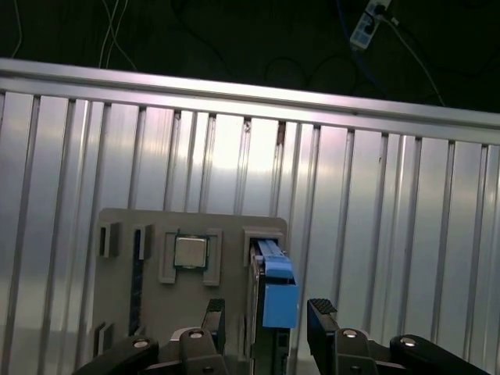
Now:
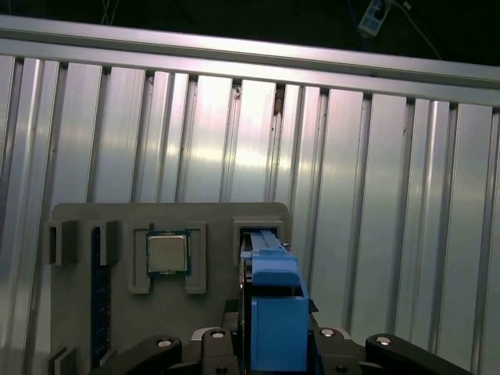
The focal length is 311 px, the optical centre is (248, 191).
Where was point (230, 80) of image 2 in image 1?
[241, 117]
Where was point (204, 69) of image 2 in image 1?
[221, 109]
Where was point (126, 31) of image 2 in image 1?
[158, 77]
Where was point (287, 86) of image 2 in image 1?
[287, 123]
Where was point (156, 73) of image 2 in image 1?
[182, 111]
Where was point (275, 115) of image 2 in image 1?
[277, 145]
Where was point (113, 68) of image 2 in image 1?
[148, 108]
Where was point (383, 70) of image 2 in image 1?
[364, 110]
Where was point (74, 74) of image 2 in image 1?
[116, 112]
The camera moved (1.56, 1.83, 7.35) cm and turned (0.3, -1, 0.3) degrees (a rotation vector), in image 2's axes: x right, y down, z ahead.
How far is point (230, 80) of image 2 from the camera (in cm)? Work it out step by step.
Same point in image 1: (241, 117)
Lens distortion: small
With the camera's turn undone = (241, 117) rotated by (-0.3, 1, -0.3) degrees = (246, 119)
Parallax in y = 119 − 80 = 39 px
Pixels from centre = 119 − 191 = -72 px
Depth = (focal length × move down − pixels from centre × move ahead) / parallax = (311 × 1.83 − (-72) × 7.35) / 39 = (569.13 − (-529.2)) / 39 = 1098.33 / 39 = 28.2 cm
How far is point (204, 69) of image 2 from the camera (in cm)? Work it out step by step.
Same point in image 1: (221, 109)
Lens distortion: small
With the camera's turn undone = (221, 109) rotated by (-0.3, 1, -0.3) degrees = (226, 111)
Parallax in y = 111 − 69 = 42 px
Pixels from centre = 111 − 191 = -80 px
Depth = (focal length × move down − pixels from centre × move ahead) / parallax = (311 × 1.83 − (-80) × 7.35) / 42 = (569.13 − (-588)) / 42 = 1157.13 / 42 = 27.6 cm
